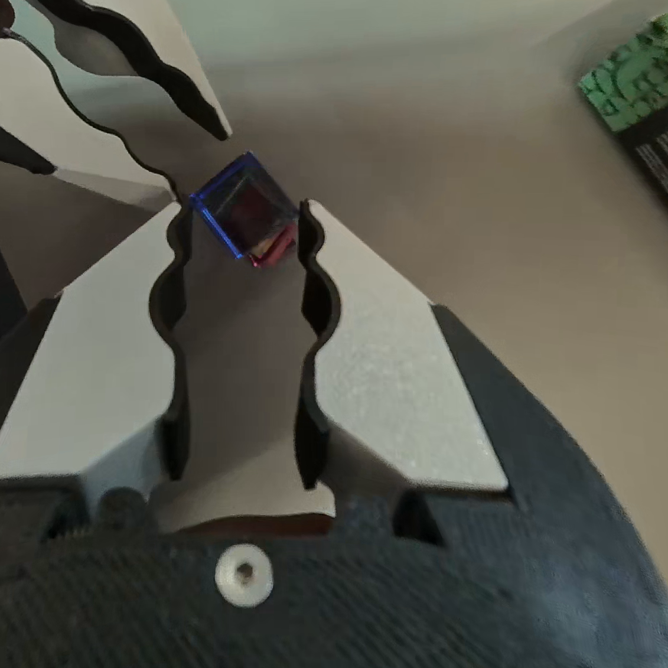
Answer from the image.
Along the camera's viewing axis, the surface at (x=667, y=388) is 26.2 cm out.
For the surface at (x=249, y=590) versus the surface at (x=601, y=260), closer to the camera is the surface at (x=249, y=590).
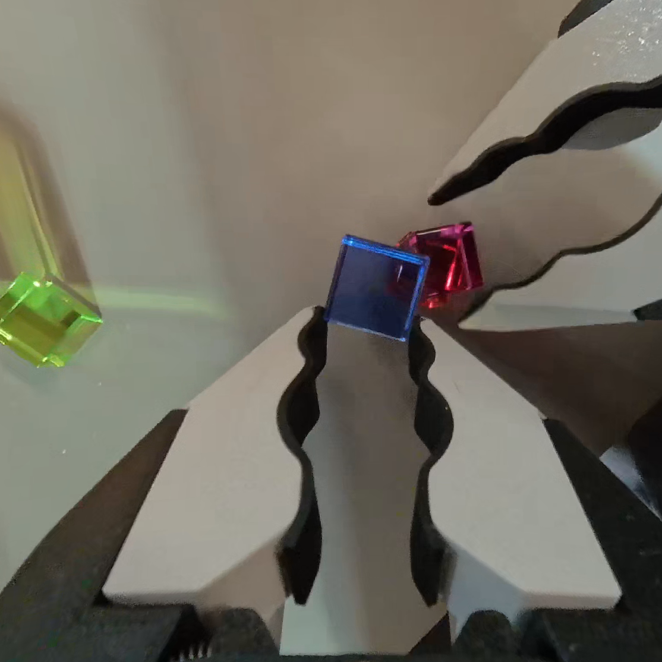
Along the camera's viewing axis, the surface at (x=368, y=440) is 21.8 cm out.
